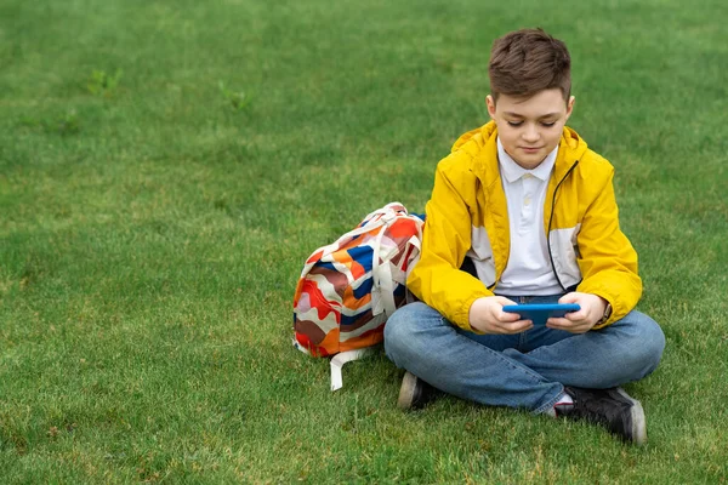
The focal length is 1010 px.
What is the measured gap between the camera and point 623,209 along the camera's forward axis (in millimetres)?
5867

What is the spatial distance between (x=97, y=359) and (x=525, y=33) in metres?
2.15

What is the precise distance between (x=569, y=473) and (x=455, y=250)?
934 millimetres

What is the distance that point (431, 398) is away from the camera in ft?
12.5

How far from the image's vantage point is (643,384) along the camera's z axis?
154 inches

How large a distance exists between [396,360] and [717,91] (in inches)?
202

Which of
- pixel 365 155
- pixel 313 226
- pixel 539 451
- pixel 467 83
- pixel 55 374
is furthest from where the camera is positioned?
pixel 467 83

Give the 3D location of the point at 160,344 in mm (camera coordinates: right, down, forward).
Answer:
(-861, 434, 4277)

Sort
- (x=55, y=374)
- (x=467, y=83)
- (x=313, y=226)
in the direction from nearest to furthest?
(x=55, y=374), (x=313, y=226), (x=467, y=83)

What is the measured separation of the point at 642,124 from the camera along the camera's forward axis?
721cm

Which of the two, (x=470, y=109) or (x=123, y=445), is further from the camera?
(x=470, y=109)

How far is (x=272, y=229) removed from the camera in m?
5.69

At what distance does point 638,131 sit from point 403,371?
3.73 meters

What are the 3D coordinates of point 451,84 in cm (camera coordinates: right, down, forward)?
(71, -128, 819)

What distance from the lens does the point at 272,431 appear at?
355 centimetres

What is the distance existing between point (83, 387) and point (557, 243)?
1.89 meters

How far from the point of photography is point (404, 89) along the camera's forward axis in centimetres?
812

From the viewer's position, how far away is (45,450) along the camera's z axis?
343cm

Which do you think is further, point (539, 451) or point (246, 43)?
point (246, 43)

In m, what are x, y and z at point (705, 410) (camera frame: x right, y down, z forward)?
(1.24, 0.61, 3.65)

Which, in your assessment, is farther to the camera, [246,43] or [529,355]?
[246,43]

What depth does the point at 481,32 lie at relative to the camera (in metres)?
9.45

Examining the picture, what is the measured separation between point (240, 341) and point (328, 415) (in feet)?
2.57
